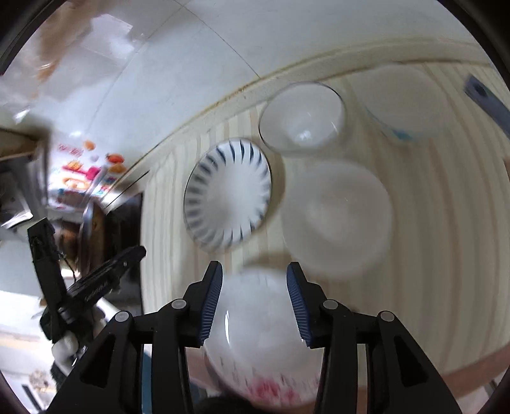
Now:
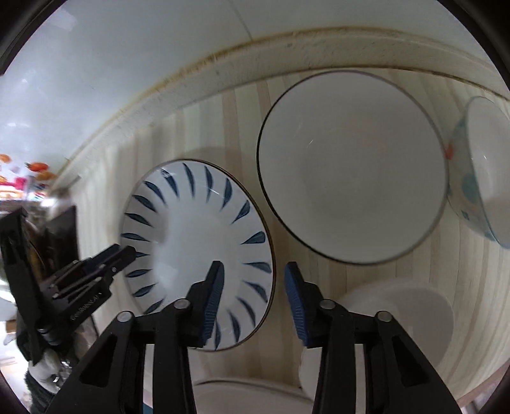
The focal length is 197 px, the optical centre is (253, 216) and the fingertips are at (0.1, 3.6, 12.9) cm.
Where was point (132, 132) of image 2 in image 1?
[195, 135]
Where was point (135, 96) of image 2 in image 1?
[199, 112]
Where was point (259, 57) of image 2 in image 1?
[264, 87]
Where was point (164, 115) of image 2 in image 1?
[217, 123]
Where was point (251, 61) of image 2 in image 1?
[261, 90]
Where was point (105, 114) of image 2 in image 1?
[179, 122]
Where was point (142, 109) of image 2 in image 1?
[202, 120]
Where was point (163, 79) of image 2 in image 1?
[215, 102]
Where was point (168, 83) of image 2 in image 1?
[218, 104]
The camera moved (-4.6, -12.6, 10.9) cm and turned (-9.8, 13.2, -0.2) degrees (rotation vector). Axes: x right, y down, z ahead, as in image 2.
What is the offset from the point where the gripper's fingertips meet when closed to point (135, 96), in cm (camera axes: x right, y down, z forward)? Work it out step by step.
In image 1: (199, 112)
Lens distortion: too large to triangulate
Depth by eye ≈ 15.5 cm
Right of the camera ≈ -12.8 cm
Down from the camera ≈ -13.0 cm
Offset = (right, down, depth) - fingertips = (-12.8, -13.0, 15.5) - (0.1, 3.6, 12.9) = (-12.9, -16.6, 2.6) cm
Would closing now pinch that exact spot? no
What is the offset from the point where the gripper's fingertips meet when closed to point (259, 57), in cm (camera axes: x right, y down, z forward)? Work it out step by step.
In image 1: (264, 87)
Lens distortion: large, but it has little effect on this depth
Corrected for the turn = (264, 87) rotated by (9.8, -13.2, 0.2) degrees = (217, 30)
Shift in x = 217 - 259 = -42 px
Pixels from centre = 217 - 253 = -36 px
Depth = (focal length · move right - pixels from centre · move ahead) / shift = (197 · (-4.6) - (-36) · 10.9) / (-42) = (-906.2 - (-392.4)) / (-42) = -513.8 / (-42) = 12.2 cm
Right of the camera ≈ 0.5 cm
Down from the camera ≈ -13.0 cm
Offset = (right, down, depth) - fingertips = (0.5, -13.0, 12.2) - (0.1, 3.6, 12.9) = (0.4, -16.6, -0.7) cm
Would closing now pinch that exact spot? no
